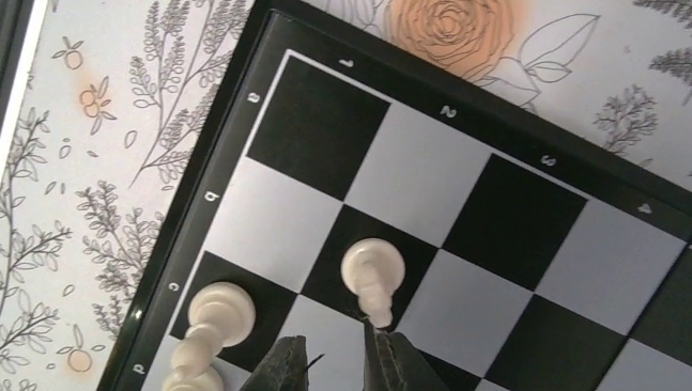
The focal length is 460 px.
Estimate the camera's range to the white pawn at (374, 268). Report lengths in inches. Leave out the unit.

5.0

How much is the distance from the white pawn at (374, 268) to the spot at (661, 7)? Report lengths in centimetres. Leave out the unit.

11.5

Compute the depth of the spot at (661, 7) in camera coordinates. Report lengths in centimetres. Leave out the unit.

13.8

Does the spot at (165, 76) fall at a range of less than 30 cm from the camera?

yep

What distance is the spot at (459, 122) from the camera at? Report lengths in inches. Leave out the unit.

5.1

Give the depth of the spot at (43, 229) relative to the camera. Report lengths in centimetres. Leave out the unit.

15.7

